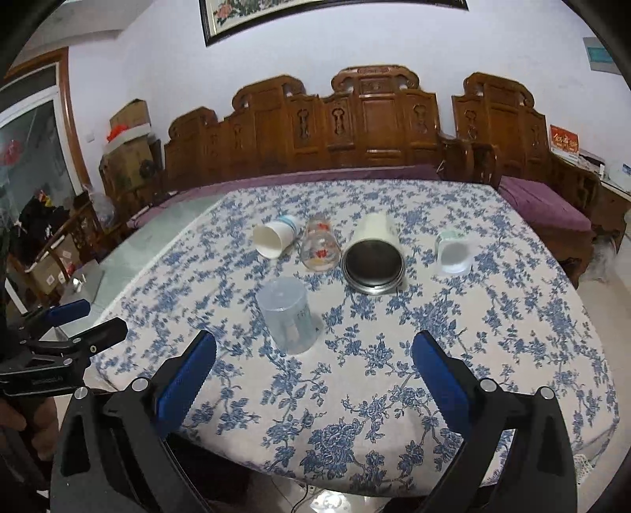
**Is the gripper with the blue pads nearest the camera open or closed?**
The gripper is open, with its two blue pads spread well apart.

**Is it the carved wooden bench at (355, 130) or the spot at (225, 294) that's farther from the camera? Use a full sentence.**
As for the carved wooden bench at (355, 130) and the spot at (225, 294), the farther away is the carved wooden bench at (355, 130).

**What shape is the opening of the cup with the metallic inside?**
The opening is round.

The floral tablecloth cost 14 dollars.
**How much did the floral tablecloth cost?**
The floral tablecloth cost 14 dollars.

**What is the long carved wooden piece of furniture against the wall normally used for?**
It is normally used for sitting on.

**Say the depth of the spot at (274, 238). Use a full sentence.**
Measured from the camera, the spot at (274, 238) is 45.3 cm away.

